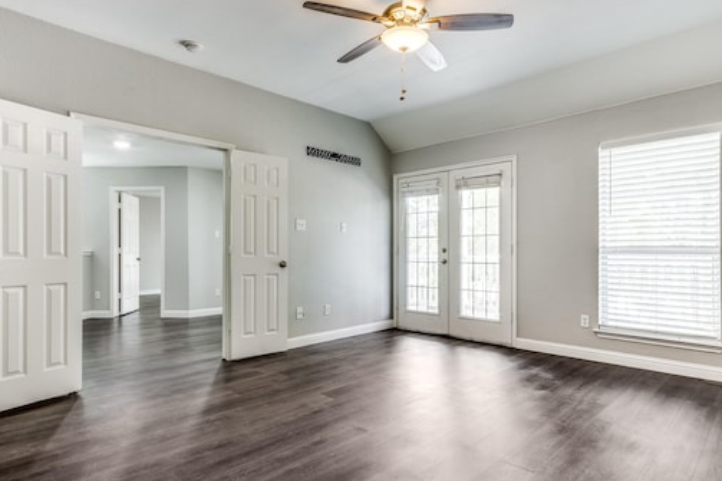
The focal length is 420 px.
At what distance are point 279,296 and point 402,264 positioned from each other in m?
2.08

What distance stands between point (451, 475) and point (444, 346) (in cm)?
292

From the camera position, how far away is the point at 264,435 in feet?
8.37

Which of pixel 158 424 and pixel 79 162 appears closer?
pixel 158 424

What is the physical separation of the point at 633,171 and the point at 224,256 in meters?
4.24

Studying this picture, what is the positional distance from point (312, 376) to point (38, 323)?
216cm

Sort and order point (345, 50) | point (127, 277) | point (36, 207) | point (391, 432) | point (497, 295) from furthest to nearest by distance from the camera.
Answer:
point (127, 277) > point (497, 295) > point (345, 50) > point (36, 207) > point (391, 432)

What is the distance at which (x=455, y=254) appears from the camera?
5458 millimetres

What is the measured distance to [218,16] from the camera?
323 centimetres

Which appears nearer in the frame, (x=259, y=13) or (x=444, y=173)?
(x=259, y=13)

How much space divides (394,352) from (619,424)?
237 cm

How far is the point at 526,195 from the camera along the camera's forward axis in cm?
485

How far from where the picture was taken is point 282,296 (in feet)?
15.4

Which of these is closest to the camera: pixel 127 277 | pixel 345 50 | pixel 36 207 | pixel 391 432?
pixel 391 432

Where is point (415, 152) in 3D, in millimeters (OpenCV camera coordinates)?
(781, -1242, 5978)

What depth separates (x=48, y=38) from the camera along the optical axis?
3.33 metres

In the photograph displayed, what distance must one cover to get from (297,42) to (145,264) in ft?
30.7

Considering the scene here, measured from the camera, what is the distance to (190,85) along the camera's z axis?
416cm

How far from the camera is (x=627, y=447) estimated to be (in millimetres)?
2361

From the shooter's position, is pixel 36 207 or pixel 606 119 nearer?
pixel 36 207

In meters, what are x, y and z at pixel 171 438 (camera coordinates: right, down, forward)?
(-1.16, 1.21, 2.51)

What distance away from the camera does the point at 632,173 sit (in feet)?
13.5

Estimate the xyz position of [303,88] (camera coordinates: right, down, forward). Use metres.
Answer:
(-0.63, -1.67, 4.65)
